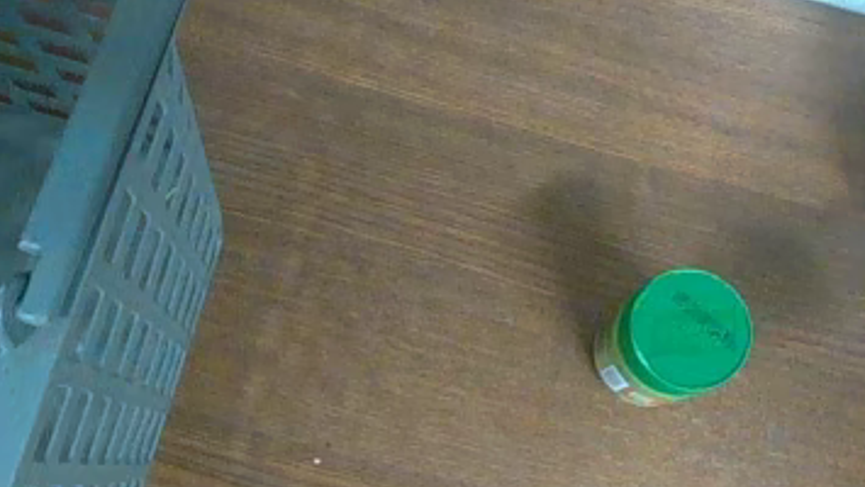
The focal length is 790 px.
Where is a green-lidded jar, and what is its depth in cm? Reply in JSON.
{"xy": [673, 344], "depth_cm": 42.0}
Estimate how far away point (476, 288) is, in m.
0.507
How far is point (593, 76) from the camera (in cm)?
53.6
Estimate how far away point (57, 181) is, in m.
0.228
